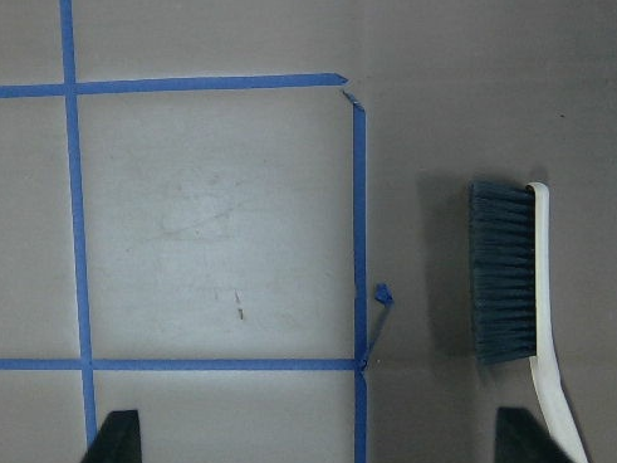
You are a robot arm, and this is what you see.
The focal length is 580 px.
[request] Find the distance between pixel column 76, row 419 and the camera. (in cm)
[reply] 51.7 centimetres
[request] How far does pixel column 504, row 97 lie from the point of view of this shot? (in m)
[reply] 0.471 metres
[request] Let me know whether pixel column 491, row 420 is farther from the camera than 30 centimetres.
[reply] yes
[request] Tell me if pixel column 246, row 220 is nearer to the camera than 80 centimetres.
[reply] yes
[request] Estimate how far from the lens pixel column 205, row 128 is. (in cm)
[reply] 47.8 centimetres
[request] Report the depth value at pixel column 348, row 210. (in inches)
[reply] 19.1 inches
